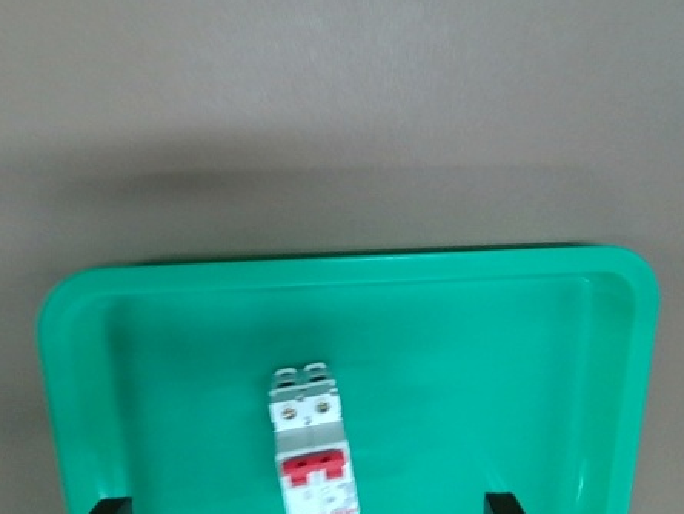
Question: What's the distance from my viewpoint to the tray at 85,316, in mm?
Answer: 303

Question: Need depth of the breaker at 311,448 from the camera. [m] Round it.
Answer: 0.29

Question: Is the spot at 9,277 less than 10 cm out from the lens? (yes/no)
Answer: No.

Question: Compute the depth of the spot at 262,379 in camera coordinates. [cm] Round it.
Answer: 34

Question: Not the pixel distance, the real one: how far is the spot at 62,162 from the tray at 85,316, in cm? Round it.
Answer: 8

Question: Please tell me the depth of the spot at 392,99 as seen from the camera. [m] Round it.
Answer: 0.31

